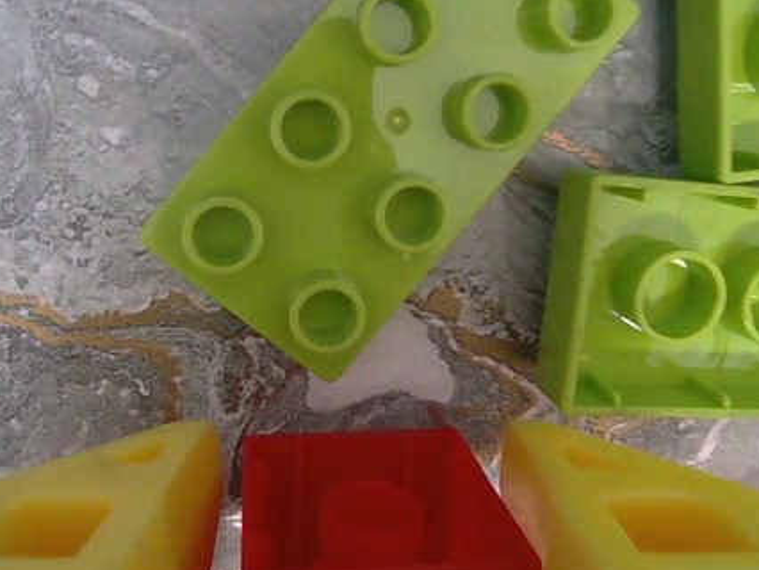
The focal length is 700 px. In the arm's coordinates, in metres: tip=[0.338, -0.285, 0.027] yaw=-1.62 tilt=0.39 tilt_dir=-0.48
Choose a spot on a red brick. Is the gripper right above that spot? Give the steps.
Red brick: at (385, 535)
Going straight down, the gripper lands at: (360, 459)
Error right in the image ≈ 0.001 m
Error up in the image ≈ -0.003 m
Image right, in the arm's axes = (cos(yaw), sin(yaw)) = (cos(-1.62), sin(-1.62)) = (-0.049, -0.999)
Image up, in the arm's axes = (-sin(yaw), cos(yaw)) = (0.999, -0.049)
Move = error right × image right + error up × image up = 0.001 × (-0.049, -0.999) + (-0.003) × (0.999, -0.049) = (-0.003, -0.001) m
New position = tip + move = (0.338, -0.285) + (-0.003, -0.001) = (0.335, -0.286) m
Distance to move = √((-0.003)² + (-0.001)²) = 0.003 m
Lined up (within 0.02 m)? 0.003 < 0.02, so yes
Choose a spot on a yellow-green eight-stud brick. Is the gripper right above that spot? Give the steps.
Yellow-green eight-stud brick: at (396, 187)
Going straight down, the gripper lands at: (360, 459)
Error right in the image ≈ 0.004 m
Error up in the image ≈ 0.037 m
Image right, in the arm's axes = (cos(yaw), sin(yaw)) = (cos(-1.62), sin(-1.62)) = (-0.049, -0.999)
Image up, in the arm's axes = (-sin(yaw), cos(yaw)) = (0.999, -0.049)
Move = error right × image right + error up × image up = 0.004 × (-0.049, -0.999) + 0.037 × (0.999, -0.049) = (0.037, -0.006) m
New position = tip + move = (0.338, -0.285) + (0.037, -0.006) = (0.375, -0.291) m
Distance to move = √(0.037² + (-0.006)²) = 0.037 m
Lined up (within 0.02 m)? 0.037 ≥ 0.02, so no
